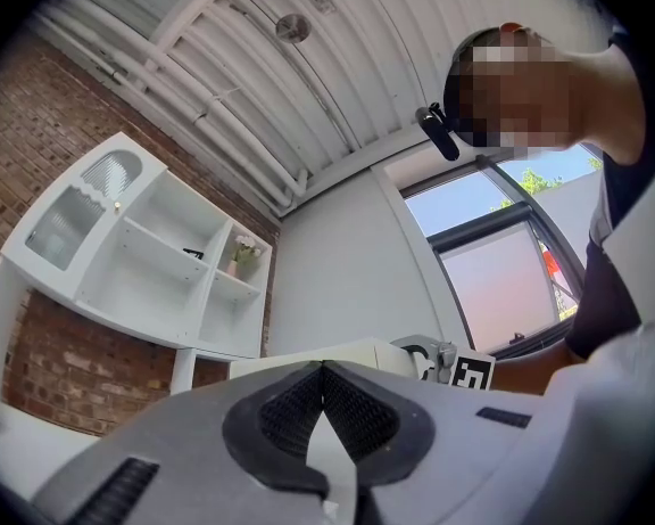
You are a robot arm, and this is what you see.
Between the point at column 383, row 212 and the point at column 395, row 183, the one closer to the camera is the point at column 383, row 212.
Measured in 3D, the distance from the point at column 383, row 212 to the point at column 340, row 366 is 127 cm.
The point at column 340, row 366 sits 9 cm from the camera.
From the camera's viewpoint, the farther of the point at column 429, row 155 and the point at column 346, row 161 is the point at column 346, row 161.
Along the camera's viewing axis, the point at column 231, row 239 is 94 cm out.
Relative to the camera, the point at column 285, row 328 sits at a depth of 116 cm.
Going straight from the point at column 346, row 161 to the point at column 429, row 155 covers 81 cm.
